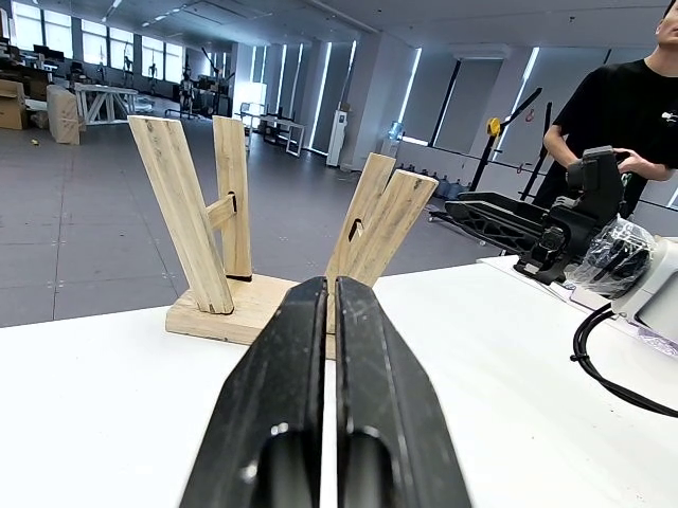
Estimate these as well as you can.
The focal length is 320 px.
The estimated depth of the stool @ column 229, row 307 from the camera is 38 centimeters.
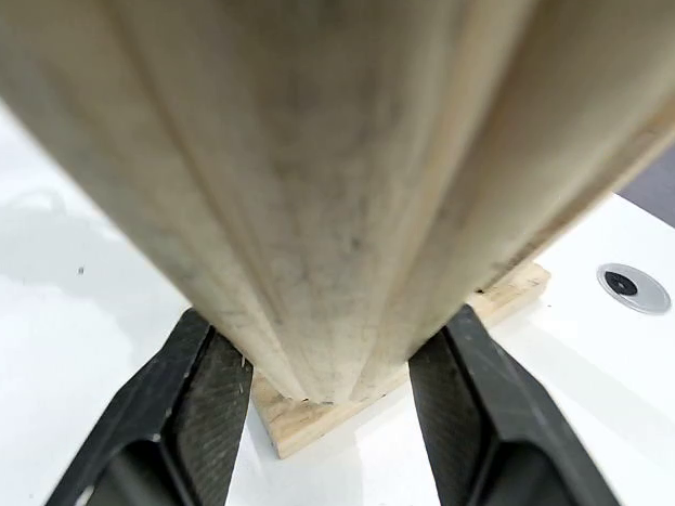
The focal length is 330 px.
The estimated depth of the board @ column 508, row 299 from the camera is 24 centimeters.
